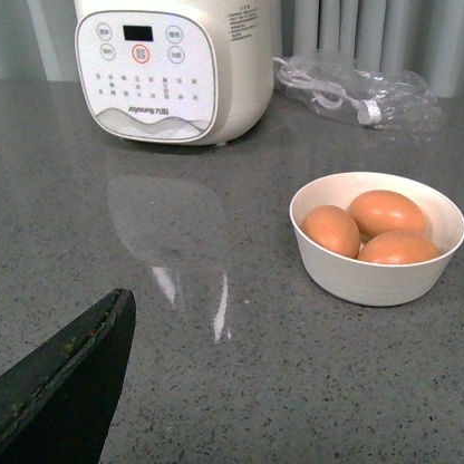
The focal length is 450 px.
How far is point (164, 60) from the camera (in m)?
0.427
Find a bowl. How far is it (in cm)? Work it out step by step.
Position in the image: (360, 282)
Edges: (297, 239), (463, 239)
Span in the image = 463 - 297 = 166 px
Actual span ≈ 10.6 cm
Depth = focal length × actual span / span in the image = 450 × 10.6 / 166 = 28.7 cm
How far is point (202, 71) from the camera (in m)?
0.428
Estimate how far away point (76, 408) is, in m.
0.076
